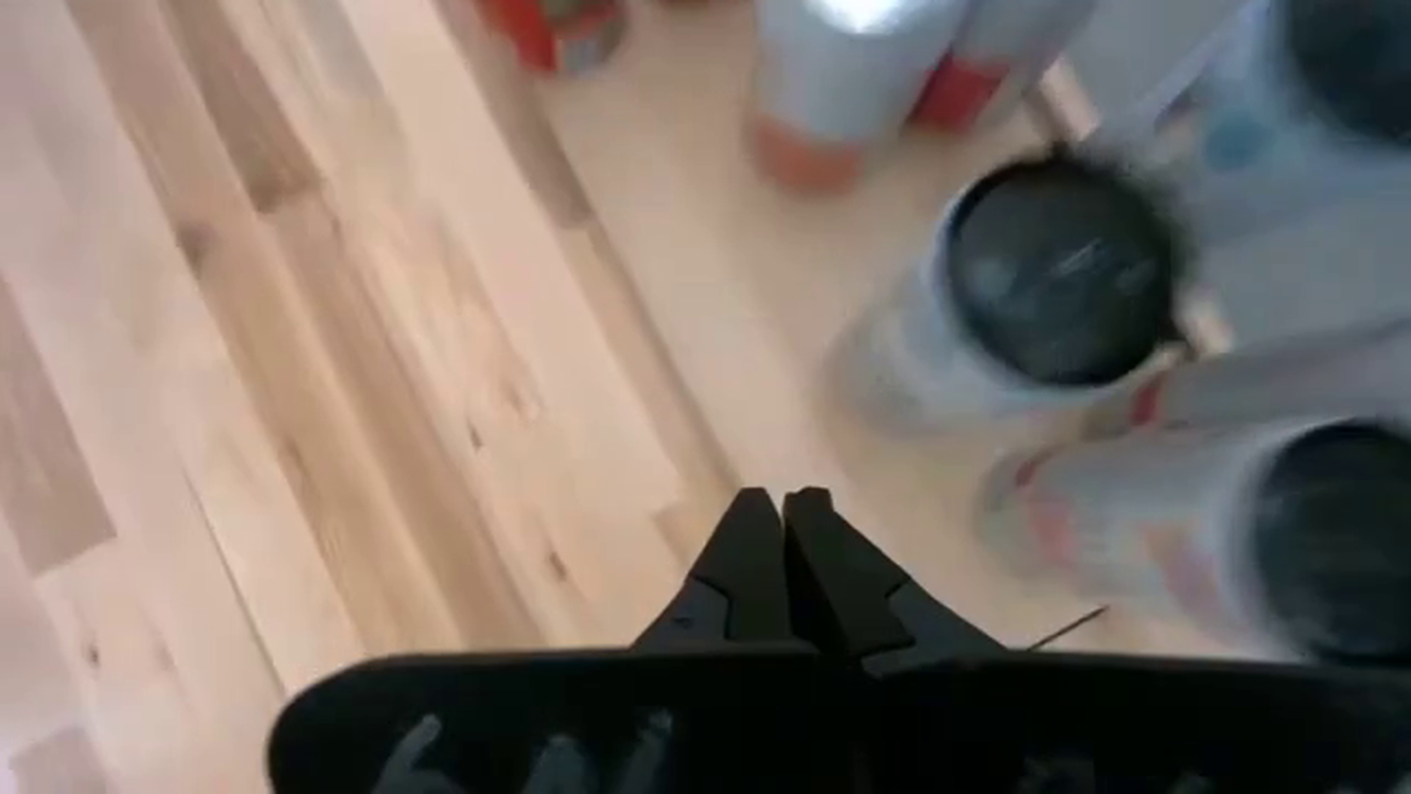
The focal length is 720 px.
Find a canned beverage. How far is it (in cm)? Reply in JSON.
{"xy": [1231, 526], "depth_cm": 14.8}
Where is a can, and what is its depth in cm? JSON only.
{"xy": [1017, 31], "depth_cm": 23.5}
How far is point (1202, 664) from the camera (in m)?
0.04
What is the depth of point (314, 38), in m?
0.38
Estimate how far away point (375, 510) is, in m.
0.35
